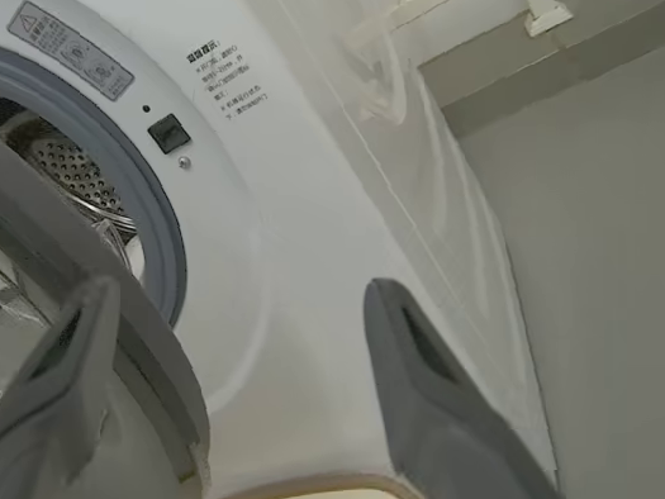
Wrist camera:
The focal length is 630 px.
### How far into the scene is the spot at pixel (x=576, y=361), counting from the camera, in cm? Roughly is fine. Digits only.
73

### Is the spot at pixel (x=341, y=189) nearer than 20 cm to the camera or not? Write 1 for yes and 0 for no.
0

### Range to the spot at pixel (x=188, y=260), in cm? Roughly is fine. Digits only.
47

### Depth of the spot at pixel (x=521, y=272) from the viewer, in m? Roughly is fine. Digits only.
0.88

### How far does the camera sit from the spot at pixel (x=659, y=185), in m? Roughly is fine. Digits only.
0.89

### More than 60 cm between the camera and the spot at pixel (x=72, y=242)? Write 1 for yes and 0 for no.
0

